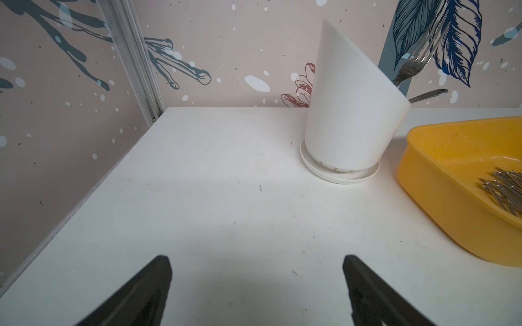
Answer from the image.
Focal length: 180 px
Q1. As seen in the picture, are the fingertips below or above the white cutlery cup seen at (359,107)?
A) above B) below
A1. B

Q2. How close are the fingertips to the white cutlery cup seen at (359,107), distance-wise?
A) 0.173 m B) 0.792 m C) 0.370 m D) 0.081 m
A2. A

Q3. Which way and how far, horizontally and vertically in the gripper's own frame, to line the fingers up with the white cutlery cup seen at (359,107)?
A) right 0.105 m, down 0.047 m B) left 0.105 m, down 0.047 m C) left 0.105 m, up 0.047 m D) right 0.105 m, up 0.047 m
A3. D

